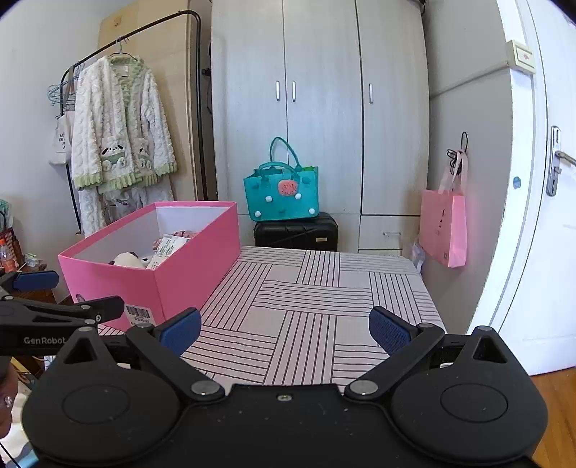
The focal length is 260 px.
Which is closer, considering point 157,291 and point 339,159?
point 157,291

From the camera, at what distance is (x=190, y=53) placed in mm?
1094

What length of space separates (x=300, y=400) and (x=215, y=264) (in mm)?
394

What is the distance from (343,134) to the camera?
3.725 feet

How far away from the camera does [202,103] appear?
132.1 centimetres

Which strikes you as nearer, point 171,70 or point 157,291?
point 157,291

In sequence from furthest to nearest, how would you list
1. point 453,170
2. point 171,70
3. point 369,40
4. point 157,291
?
point 171,70
point 369,40
point 453,170
point 157,291

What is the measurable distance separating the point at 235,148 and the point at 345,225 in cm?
65.6

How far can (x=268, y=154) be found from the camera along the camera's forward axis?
119.7 centimetres

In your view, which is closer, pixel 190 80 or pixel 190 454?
pixel 190 454

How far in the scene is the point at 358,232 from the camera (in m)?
1.328

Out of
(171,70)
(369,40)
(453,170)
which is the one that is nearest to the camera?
(453,170)

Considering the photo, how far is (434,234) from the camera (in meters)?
0.968

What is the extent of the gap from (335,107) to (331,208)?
1.594ft

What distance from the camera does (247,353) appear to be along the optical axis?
0.302 meters

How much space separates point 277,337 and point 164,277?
157mm

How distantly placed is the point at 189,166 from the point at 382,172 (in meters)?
0.999

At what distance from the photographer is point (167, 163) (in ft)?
3.935

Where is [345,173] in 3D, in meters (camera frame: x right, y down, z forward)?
(0.291, -0.363, 1.210)

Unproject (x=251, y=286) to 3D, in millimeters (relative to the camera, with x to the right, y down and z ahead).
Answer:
(-53, 59, 443)

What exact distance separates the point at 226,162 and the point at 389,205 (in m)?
0.823

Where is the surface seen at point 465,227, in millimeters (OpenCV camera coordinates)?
(640, -80, 790)

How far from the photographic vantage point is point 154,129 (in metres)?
1.122
